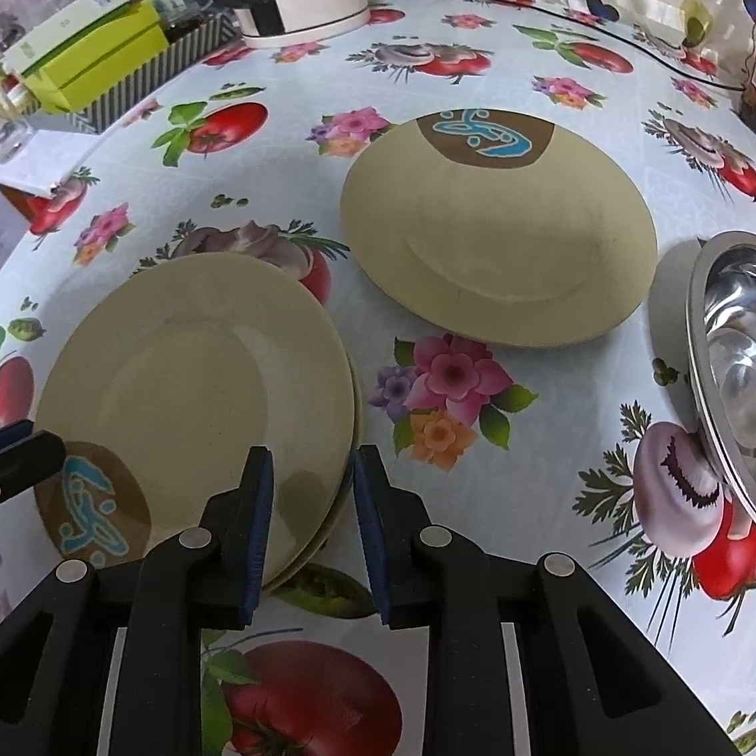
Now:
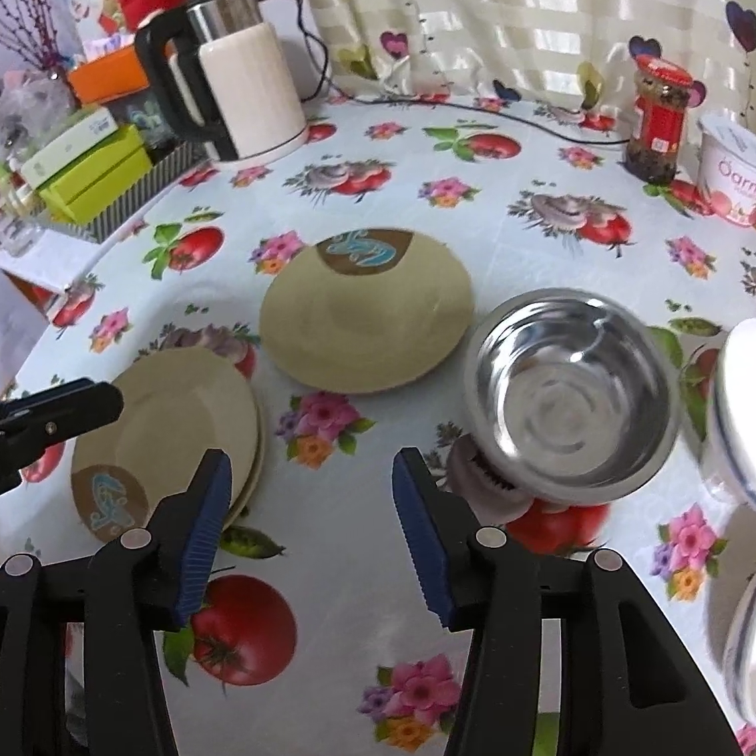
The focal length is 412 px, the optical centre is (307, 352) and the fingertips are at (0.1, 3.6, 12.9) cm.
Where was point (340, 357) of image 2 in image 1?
[477, 283]
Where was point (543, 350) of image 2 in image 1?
[735, 315]
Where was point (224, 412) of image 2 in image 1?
[282, 362]
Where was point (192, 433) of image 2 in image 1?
[230, 396]
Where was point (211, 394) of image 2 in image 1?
[259, 330]
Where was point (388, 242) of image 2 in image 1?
[519, 131]
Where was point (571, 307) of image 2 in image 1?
out of view
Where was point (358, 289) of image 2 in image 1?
[489, 186]
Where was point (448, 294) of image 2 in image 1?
[617, 214]
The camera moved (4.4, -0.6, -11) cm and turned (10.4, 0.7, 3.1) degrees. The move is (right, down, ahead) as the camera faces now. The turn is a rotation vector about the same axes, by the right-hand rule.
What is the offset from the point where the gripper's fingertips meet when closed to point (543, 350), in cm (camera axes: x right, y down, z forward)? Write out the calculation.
Match in image 1: (735, 315)
Lens distortion: too large to triangulate
Depth by eye ~ 21.9 cm
Right of the camera ~ 14.2 cm
Down from the camera ~ -0.1 cm
From the fingertips = (right, down, depth) - fingertips = (14.2, -0.1, 21.9) - (0.1, 3.6, 12.9) = (14.1, -3.7, 9.0) cm
Between the fingers? no
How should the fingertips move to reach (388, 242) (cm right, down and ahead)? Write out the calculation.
Match in image 1: (519, 131)
Lens distortion: too large to triangulate
Depth by eye ~ 30.8 cm
Right of the camera ~ 6.3 cm
Down from the camera ~ -8.5 cm
From the fingertips = (right, down, depth) - fingertips = (6.3, -8.5, 30.8) - (0.1, 3.6, 12.9) = (6.2, -12.1, 17.9) cm
Between the fingers? no
